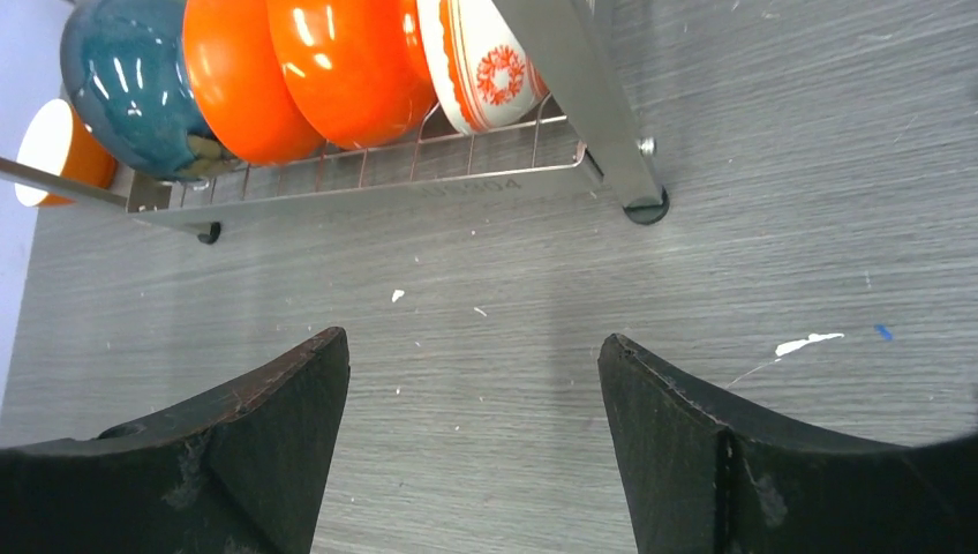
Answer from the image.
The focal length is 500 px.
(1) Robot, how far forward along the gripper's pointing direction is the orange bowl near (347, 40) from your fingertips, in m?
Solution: Roughly 0.147 meters.
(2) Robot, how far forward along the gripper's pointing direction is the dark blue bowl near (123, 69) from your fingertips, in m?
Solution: Roughly 0.188 meters.
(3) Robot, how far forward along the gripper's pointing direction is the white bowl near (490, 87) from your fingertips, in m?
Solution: Roughly 0.109 meters.
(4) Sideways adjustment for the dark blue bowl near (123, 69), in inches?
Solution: From here, 7.8 inches to the left.
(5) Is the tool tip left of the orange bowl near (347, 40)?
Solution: No.
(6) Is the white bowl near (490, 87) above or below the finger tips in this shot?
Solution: In the shot, the white bowl near (490, 87) is above the finger tips.
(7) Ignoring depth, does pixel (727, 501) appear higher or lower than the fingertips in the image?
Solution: Pixel (727, 501) is lower in the image.
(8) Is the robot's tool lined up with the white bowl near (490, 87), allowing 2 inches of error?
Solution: Yes.
